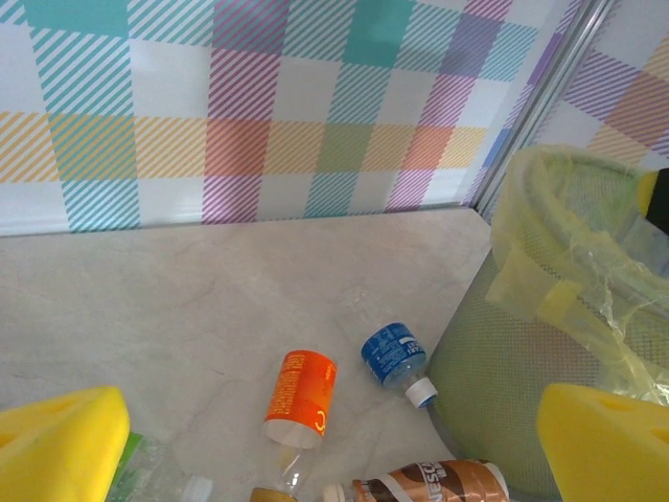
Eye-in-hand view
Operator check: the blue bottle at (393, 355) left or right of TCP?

Confirmed: right.

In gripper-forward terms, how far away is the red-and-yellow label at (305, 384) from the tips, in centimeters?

Still 23.1 cm.

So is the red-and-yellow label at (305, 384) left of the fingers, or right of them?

Left for the red-and-yellow label at (305, 384).

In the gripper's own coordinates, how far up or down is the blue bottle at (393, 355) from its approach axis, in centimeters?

It's 22.7 cm down.

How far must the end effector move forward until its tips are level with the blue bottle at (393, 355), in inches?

Approximately 11.4 in.

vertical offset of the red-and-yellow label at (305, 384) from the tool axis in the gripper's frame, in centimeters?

Move 21.5 cm down.

